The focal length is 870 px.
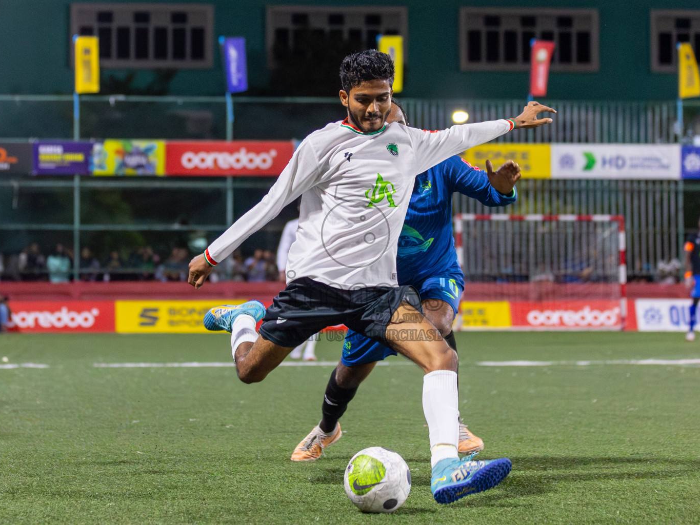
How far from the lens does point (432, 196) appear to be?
4923 mm

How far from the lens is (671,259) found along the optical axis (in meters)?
18.8

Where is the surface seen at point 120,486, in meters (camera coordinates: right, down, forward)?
(-1.10, 1.07, 4.17)

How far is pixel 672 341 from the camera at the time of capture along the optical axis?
1438 cm

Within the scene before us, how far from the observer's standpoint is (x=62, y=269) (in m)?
18.6

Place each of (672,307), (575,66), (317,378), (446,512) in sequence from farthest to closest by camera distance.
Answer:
(575,66)
(672,307)
(317,378)
(446,512)

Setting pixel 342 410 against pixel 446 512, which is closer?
pixel 446 512

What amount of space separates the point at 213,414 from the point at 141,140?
12884mm

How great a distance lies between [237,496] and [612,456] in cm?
219

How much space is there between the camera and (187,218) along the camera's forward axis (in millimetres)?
20361

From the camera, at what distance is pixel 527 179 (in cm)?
1878

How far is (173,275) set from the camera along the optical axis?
61.1 ft

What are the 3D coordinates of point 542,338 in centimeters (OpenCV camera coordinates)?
(340, 134, 1528)

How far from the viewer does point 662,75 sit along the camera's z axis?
27250 mm

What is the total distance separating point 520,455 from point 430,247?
4.25 feet

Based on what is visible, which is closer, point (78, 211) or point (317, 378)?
point (317, 378)

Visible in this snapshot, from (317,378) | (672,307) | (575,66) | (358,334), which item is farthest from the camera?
(575,66)

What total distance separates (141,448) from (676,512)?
305 centimetres

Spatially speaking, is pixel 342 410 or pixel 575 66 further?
pixel 575 66

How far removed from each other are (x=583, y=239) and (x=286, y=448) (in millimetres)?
13989

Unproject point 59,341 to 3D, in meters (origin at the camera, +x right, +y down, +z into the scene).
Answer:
(-4.96, 1.35, 14.93)

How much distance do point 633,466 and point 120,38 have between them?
81.7ft

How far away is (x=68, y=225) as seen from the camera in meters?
18.6
